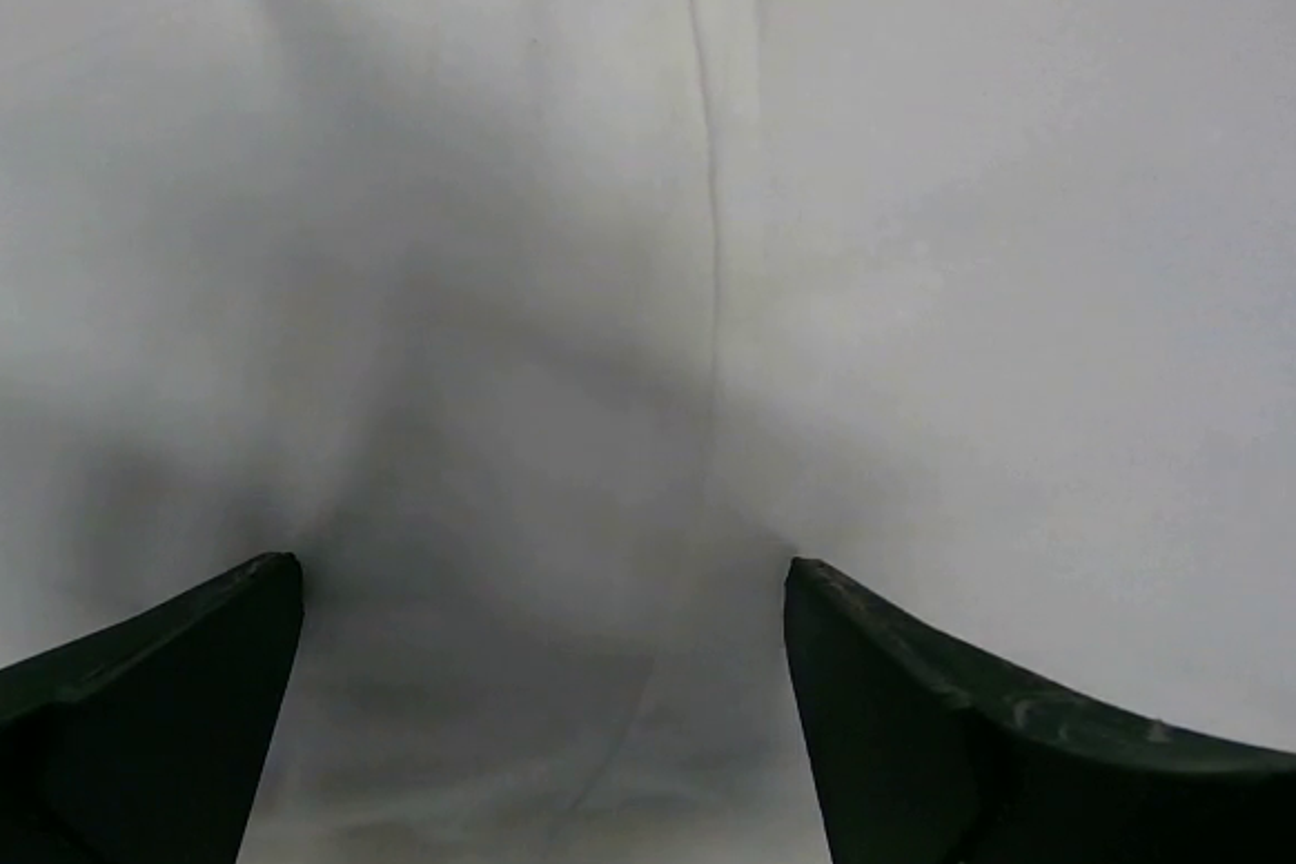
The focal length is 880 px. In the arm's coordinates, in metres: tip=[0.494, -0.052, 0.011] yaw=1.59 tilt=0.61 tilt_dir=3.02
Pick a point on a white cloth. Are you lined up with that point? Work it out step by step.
White cloth: pixel (546, 281)
Going straight down, the gripper lands at: (535, 576)
Gap right in the picture ≈ 0.003 m
Gap up in the picture ≈ 0.049 m
Picture right, in the arm's axes = (cos(yaw), sin(yaw)) = (cos(1.59), sin(1.59)) = (-0.019, 1.000)
Picture up, in the arm's axes = (-sin(yaw), cos(yaw)) = (-1.000, -0.019)
Move = gap right × picture right + gap up × picture up = 0.003 × (-0.019, 1.000) + 0.049 × (-1.000, -0.019) = (-0.049, 0.002) m
Target = tip + move = (0.494, -0.052) + (-0.049, 0.002) = (0.445, -0.050) m
Distance to move = √((-0.049)² + 0.002²) = 0.049 m
Lined up (within 0.02 m)? 0.049 ≥ 0.02, so no
